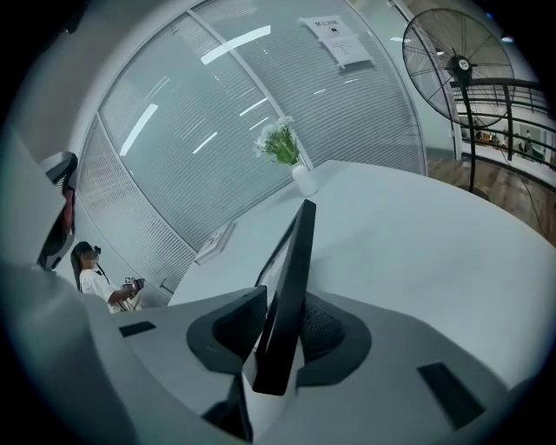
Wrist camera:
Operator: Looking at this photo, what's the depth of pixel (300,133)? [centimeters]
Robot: ~68.2 centimeters.
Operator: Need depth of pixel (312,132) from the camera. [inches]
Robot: ~27.0 inches.
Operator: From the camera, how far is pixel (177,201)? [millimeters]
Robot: ~786 millimeters.
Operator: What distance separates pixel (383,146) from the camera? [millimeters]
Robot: ~731 millimeters.
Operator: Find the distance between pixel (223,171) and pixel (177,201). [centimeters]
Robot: ~41.1 centimeters.
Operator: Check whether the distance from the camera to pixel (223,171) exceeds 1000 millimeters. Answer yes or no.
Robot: No.
